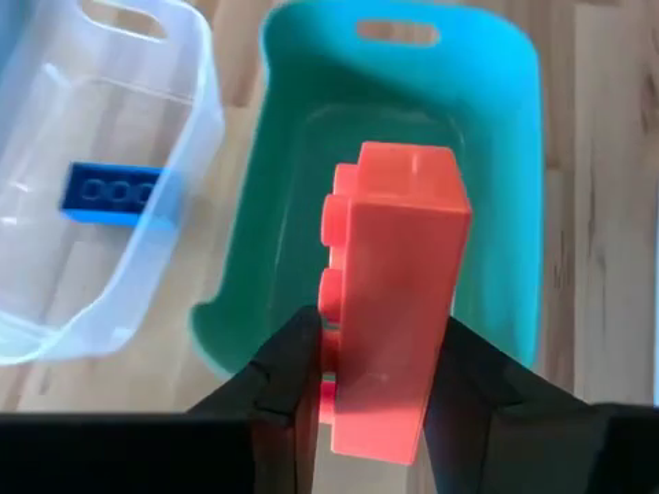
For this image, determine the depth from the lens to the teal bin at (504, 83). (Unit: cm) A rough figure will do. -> 24 centimetres
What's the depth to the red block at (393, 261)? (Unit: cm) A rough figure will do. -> 7 centimetres
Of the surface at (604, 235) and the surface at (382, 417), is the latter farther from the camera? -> No
